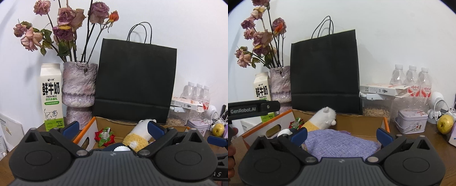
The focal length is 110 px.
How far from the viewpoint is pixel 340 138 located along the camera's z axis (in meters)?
0.197

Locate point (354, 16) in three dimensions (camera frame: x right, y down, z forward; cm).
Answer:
(5.3, -37.1, 34.1)

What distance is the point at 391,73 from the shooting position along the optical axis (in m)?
0.383

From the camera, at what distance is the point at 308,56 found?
12.75 inches

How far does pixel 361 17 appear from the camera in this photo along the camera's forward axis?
0.336 m

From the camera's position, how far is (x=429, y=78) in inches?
12.38

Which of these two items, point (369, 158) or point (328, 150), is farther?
point (328, 150)

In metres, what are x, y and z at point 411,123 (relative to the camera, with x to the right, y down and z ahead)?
(0.219, 0.063, 0.282)

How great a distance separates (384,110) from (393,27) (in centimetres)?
34.7

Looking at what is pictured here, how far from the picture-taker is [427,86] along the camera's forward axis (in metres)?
0.315

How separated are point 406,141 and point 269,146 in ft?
0.369

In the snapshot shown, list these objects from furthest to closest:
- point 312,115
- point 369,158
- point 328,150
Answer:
point 312,115
point 328,150
point 369,158

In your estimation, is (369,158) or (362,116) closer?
(369,158)

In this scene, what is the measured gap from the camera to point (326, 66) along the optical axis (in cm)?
31.7

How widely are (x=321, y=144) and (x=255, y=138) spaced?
199 mm

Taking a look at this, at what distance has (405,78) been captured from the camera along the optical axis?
0.357 metres

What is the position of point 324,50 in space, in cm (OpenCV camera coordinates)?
(-5.7, -16.6, 30.6)

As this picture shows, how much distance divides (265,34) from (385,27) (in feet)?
1.521

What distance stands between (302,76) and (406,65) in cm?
41.0

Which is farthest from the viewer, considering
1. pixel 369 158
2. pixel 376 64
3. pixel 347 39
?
pixel 376 64

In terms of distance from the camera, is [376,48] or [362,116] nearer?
[362,116]

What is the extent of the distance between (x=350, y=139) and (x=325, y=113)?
4.28 inches

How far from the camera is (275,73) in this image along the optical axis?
345 mm
